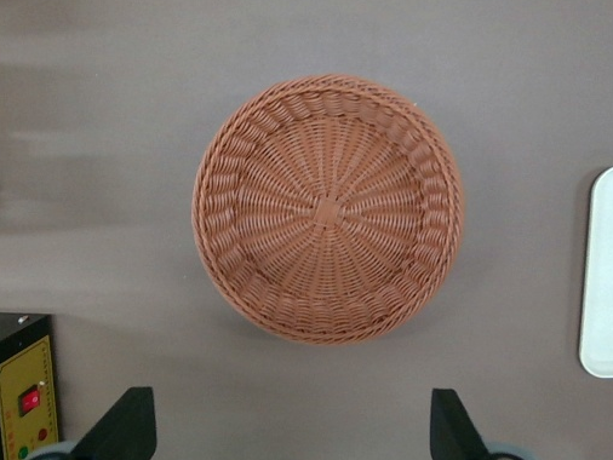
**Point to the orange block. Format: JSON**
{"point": null}

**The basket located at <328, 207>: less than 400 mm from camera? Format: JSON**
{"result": false}

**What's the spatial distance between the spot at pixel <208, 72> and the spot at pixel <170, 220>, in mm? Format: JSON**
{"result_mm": 180}

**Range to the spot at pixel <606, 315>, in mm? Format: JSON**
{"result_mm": 559}

